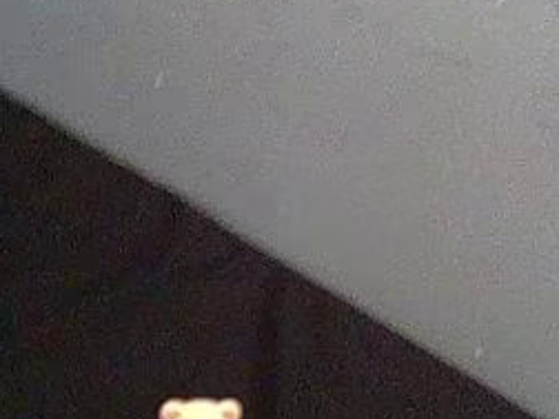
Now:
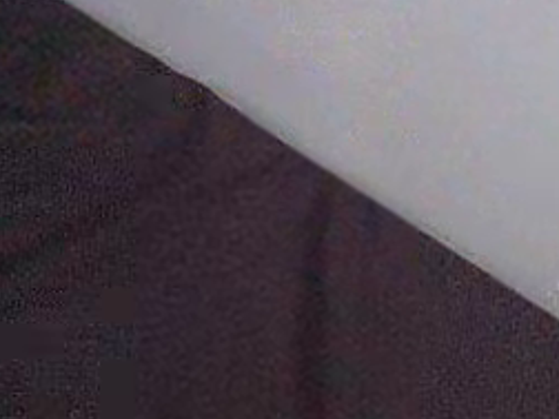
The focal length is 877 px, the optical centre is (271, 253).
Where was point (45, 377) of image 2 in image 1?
[44, 418]
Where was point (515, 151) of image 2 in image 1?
[433, 237]
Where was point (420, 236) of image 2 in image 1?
[359, 312]
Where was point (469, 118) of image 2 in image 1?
[395, 212]
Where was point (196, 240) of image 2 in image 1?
[170, 314]
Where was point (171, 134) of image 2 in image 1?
[148, 231]
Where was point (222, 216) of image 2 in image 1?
[192, 295]
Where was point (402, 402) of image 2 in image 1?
out of view
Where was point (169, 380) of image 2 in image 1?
out of view
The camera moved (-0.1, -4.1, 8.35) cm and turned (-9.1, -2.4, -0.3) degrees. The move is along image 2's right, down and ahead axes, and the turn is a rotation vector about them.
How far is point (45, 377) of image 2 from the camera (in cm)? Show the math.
Same point in image 1: (44, 418)
Lens distortion: small
Corrected for the turn = (44, 418) rotated by (9.1, 2.4, 0.3) degrees = (86, 275)
Disparity in y = 275 - 377 = -102 px
Pixels from centre = 275 - 253 = 22 px
Depth = (focal length * move down - pixels from centre * move ahead) / disparity = (877 * (-4.1) - 22 * 8.35) / (-102) = (-3595.7 - 183.7) / (-102) = -3779.4 / (-102) = 37.1 cm
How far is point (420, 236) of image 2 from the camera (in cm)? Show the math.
Same point in image 1: (359, 312)
Lens distortion: small
Corrected for the turn = (359, 312) rotated by (9.1, 2.4, 0.3) degrees = (397, 173)
Disparity in y = 173 - 236 = -63 px
Pixels from centre = 173 - 253 = -80 px
Depth = (focal length * move down - pixels from centre * move ahead) / disparity = (877 * (-4.1) - (-80) * 8.35) / (-63) = (-3595.7 - (-668)) / (-63) = -2927.7 / (-63) = 46.5 cm
